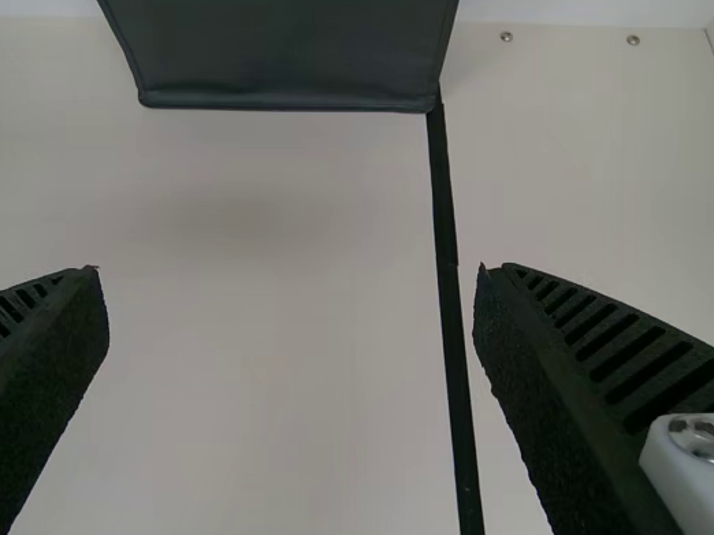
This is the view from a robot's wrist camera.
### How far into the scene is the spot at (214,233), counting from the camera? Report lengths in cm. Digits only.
47.1

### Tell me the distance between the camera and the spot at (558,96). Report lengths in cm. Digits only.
55.2

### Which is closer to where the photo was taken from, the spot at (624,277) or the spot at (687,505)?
spot at (687,505)

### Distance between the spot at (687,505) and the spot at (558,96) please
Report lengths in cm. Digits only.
55.8

